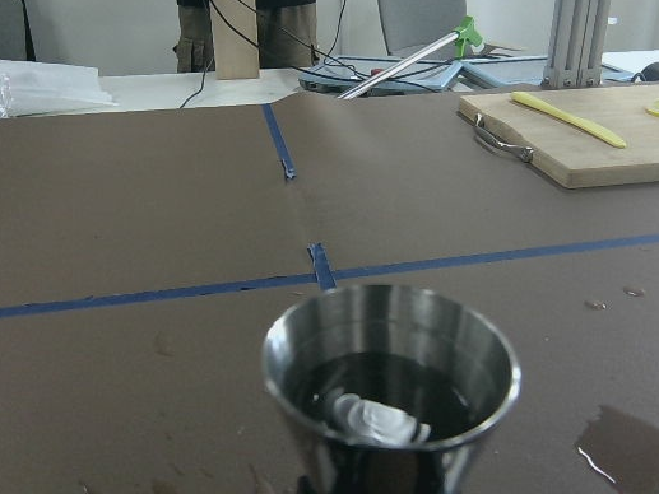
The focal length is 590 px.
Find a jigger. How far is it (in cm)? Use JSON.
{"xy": [390, 380], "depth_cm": 21.5}
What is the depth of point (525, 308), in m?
0.325
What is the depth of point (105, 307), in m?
0.329
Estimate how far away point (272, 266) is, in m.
0.368
